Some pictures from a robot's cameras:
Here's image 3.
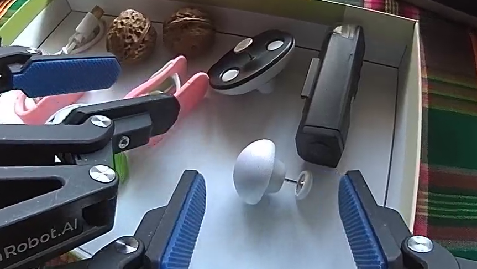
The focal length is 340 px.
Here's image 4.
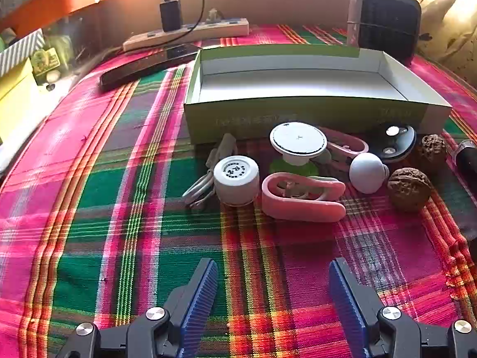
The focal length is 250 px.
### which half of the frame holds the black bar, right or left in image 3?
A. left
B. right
B

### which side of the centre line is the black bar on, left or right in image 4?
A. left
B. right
A

